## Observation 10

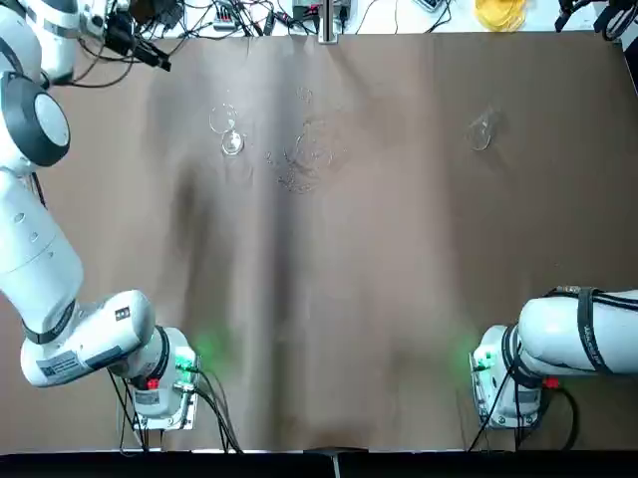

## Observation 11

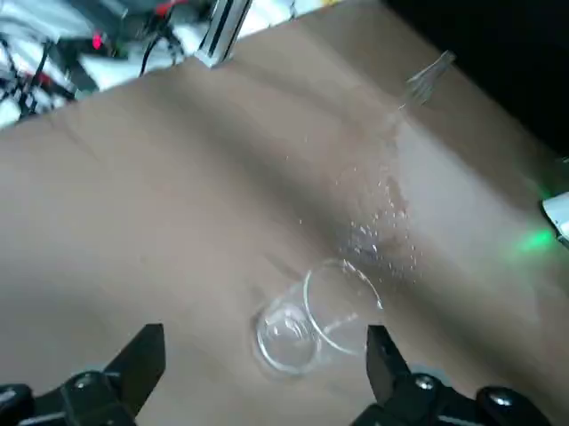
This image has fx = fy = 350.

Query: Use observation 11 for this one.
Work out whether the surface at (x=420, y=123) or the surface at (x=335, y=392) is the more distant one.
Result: The surface at (x=420, y=123).
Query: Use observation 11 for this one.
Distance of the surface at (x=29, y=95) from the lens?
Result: 424 mm.
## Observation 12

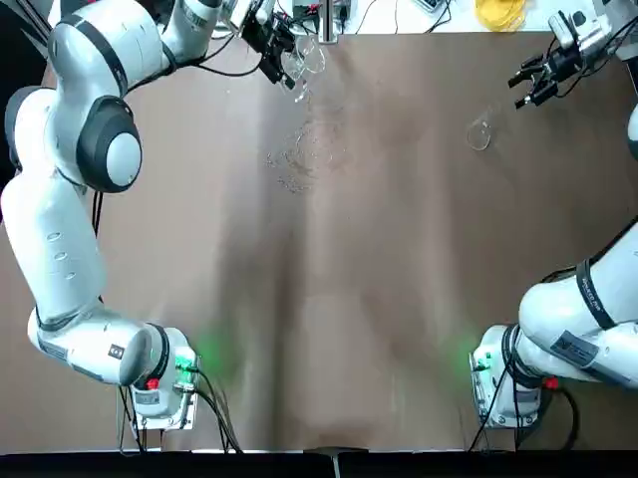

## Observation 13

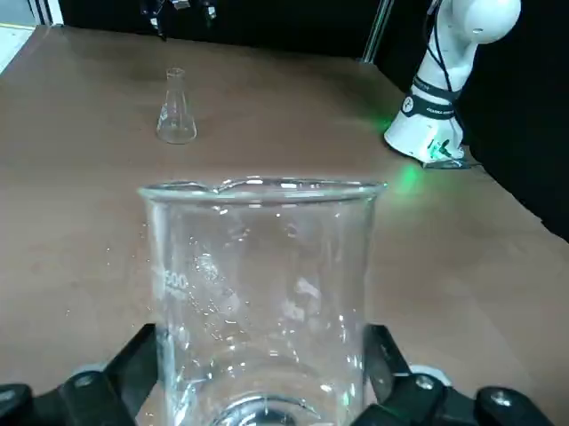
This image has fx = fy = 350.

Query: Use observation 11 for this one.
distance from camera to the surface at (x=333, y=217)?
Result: 577 mm.
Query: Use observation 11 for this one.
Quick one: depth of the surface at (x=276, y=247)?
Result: 485 mm.
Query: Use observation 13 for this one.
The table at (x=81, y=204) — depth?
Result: 578 mm.
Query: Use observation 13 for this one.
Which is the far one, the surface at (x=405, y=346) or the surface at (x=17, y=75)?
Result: The surface at (x=17, y=75).
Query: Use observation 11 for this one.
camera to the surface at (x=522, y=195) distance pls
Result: 1054 mm.
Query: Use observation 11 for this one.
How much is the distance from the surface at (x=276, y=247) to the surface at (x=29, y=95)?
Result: 365 mm.
